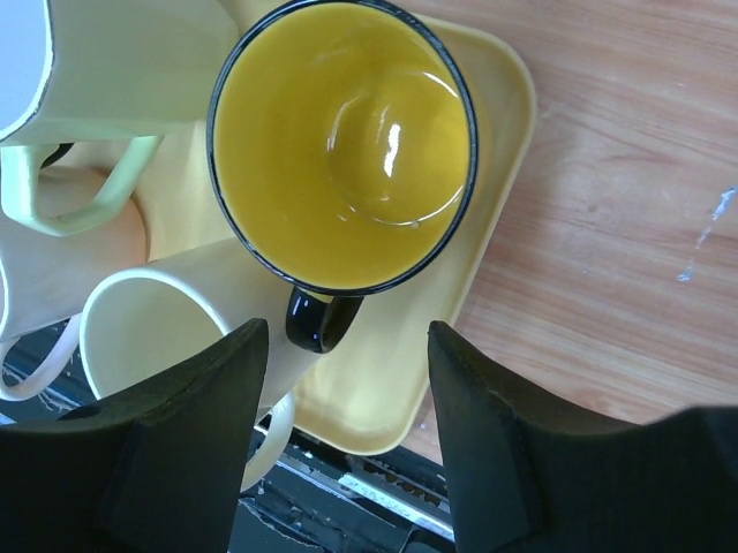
Input: When you look at this photo, can you tell me which of the two, point (323, 256) or point (436, 373), is positioned farther away from the camera that took it?
Output: point (323, 256)
Input: Order point (458, 475) and point (536, 302) by distance to the camera: which is closest?
Output: point (458, 475)
Input: Figure out whether point (388, 318) or point (278, 161) is nearer the camera.
Output: point (278, 161)
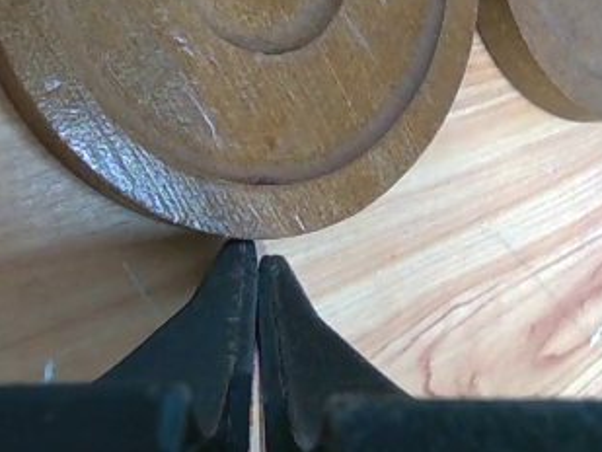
Input: When you look at this photo, can you tell me which of the two, point (357, 304) or point (213, 8), is positioned farther away from the camera that took it?
Output: point (357, 304)
Input: Order point (310, 215) and point (65, 137) by distance to the camera: which is closest?
Output: point (65, 137)
Input: Figure out whether point (334, 363) or point (152, 269) is nearer the camera.
Output: point (334, 363)
